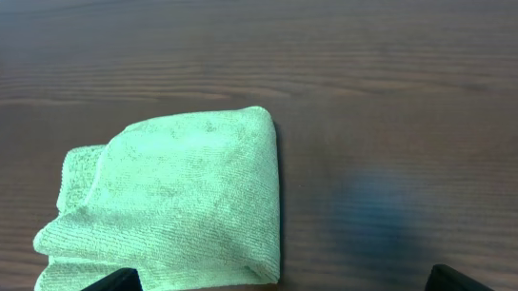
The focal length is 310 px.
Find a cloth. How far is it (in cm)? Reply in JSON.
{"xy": [168, 201], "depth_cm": 19.7}
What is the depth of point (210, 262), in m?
0.185
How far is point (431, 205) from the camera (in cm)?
21.5
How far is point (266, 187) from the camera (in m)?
0.206
